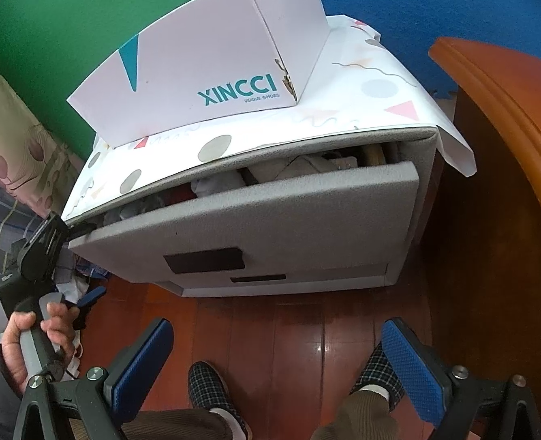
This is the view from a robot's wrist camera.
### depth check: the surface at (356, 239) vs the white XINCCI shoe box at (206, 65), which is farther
The surface at (356, 239).

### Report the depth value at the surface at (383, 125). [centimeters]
15.2 cm.

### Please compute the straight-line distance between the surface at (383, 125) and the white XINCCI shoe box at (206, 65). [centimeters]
14.6 cm.

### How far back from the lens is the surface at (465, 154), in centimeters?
15.6 cm.

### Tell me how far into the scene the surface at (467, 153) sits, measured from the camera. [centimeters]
15.4 cm.

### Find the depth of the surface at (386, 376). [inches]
13.7 in.

